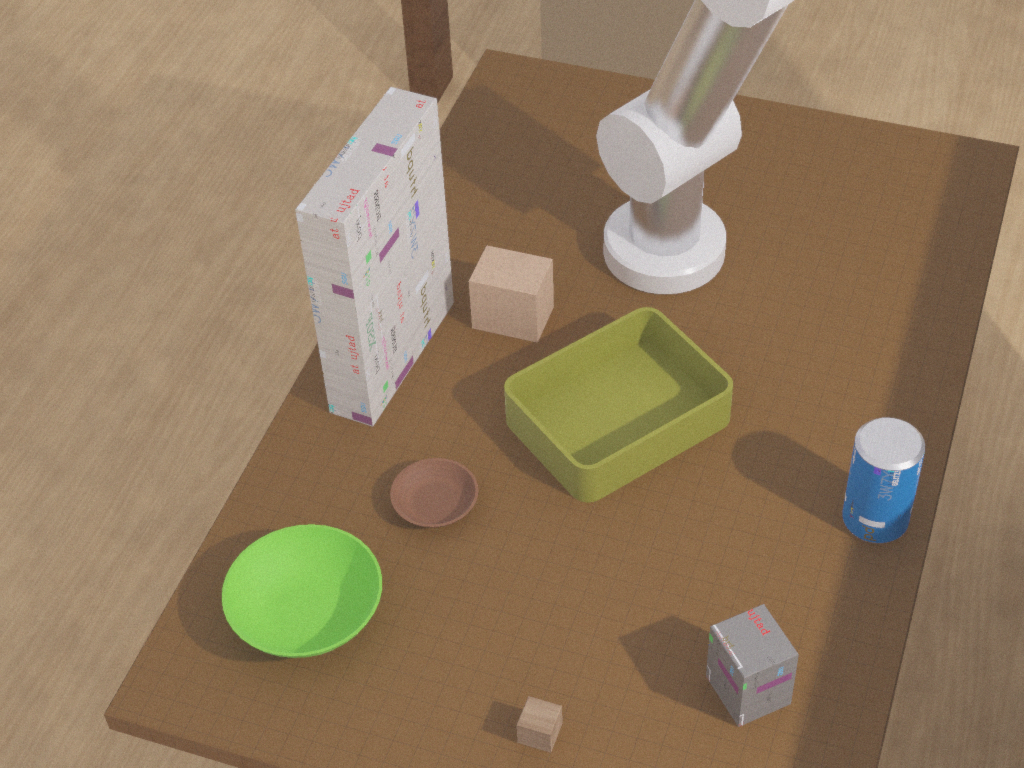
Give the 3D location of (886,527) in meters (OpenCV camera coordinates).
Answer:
(0.367, 0.141, 1.695)

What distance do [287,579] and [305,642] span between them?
0.255 feet

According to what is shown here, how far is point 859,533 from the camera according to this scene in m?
1.714

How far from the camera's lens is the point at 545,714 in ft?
5.128

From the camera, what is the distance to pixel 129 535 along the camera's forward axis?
2536 millimetres

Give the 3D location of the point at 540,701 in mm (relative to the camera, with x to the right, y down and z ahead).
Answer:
(26, 289, 1572)

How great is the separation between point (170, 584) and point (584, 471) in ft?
3.124

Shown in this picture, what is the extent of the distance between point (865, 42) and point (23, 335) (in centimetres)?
163.4

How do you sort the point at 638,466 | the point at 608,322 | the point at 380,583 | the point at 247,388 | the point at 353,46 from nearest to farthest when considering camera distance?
the point at 380,583 < the point at 638,466 < the point at 608,322 < the point at 247,388 < the point at 353,46

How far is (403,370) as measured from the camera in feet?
6.172

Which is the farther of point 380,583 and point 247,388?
point 247,388

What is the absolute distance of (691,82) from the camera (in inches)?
68.29

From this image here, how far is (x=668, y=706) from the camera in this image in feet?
5.254

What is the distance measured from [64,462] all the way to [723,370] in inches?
48.44

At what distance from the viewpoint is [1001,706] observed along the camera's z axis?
2292 millimetres

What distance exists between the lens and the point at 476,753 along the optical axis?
5.168 feet

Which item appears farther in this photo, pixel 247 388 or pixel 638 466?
pixel 247 388
